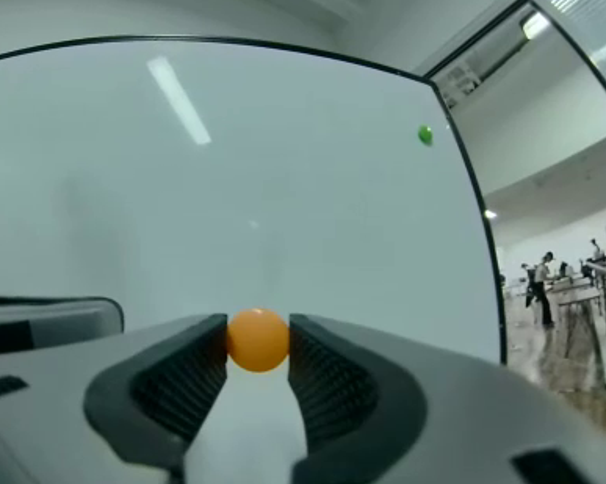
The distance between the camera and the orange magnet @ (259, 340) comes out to 107 mm.
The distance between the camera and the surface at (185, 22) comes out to 842 mm.
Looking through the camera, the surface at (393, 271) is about 281 mm away.
